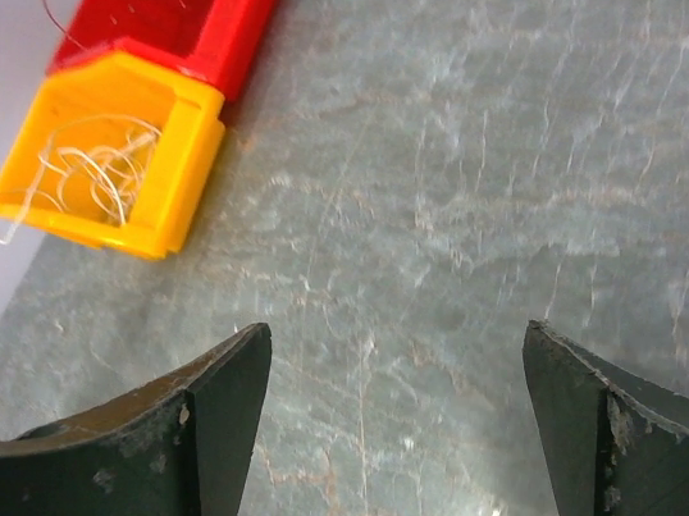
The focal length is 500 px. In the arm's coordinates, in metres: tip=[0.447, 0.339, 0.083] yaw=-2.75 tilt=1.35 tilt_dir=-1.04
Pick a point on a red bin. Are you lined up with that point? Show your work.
Red bin: pixel (215, 13)
Spot straight below the gripper: (482, 379)
Offset right in the picture ≈ -0.152 m
Offset up in the picture ≈ 0.261 m
Picture right, in the arm's axes = (cos(yaw), sin(yaw)) = (cos(-2.75), sin(-2.75)) = (-0.924, -0.382)
Picture up, in the arm's axes = (-sin(yaw), cos(yaw)) = (0.382, -0.924)
Move = offset right × picture right + offset up × picture up = -0.152 × (-0.924, -0.382) + 0.261 × (0.382, -0.924) = (0.240, -0.183) m
New position = tip + move = (0.447, 0.339) + (0.240, -0.183) = (0.687, 0.156) m
Length of the move = √(0.240² + (-0.183)²) = 0.302 m
Lined up (within 0.02 m)? 0.302 ≥ 0.02, so no
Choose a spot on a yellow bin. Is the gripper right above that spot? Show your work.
Yellow bin: pixel (90, 105)
Spot straight below the gripper: (482, 379)
Offset right in the picture ≈ -0.305 m
Offset up in the picture ≈ 0.256 m
Picture right, in the arm's axes = (cos(yaw), sin(yaw)) = (cos(-2.75), sin(-2.75)) = (-0.924, -0.382)
Picture up, in the arm's axes = (-sin(yaw), cos(yaw)) = (0.382, -0.924)
Move = offset right × picture right + offset up × picture up = -0.305 × (-0.924, -0.382) + 0.256 × (0.382, -0.924) = (0.380, -0.120) m
New position = tip + move = (0.447, 0.339) + (0.380, -0.120) = (0.827, 0.219) m
Length of the move = √(0.380² + (-0.120)²) = 0.398 m
Lined up (within 0.02 m)? 0.398 ≥ 0.02, so no
